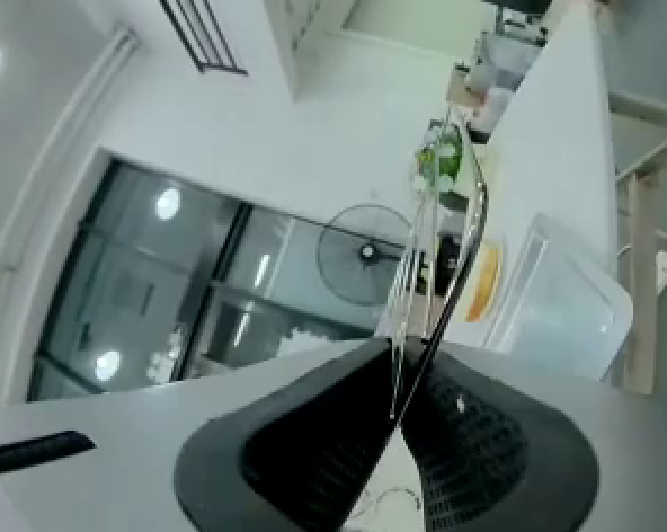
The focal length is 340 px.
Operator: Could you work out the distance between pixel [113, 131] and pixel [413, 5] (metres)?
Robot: 4.08
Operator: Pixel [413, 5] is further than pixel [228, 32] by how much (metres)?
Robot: 0.73
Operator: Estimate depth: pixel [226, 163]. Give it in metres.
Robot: 3.39
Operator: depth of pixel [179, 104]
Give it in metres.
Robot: 3.52
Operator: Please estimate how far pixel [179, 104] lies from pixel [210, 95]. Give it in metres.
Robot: 0.39
